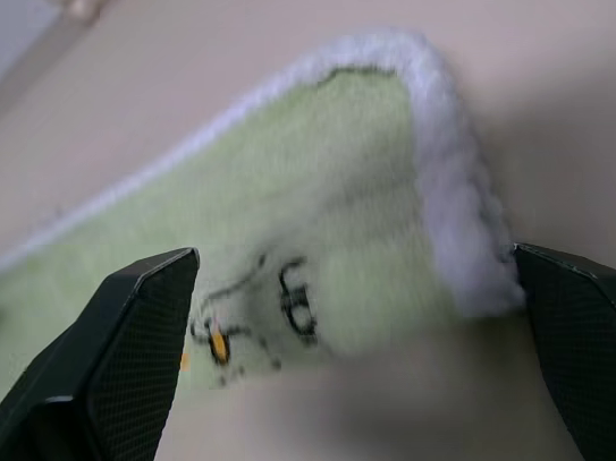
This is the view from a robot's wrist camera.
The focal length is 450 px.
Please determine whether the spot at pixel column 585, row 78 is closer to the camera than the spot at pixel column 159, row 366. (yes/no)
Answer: No.
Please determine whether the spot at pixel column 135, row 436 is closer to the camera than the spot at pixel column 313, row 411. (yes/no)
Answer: Yes.
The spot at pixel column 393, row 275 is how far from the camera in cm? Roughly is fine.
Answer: 10
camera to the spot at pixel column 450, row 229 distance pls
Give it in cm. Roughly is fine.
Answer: 9
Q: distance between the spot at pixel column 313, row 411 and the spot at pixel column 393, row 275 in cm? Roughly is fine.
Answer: 4
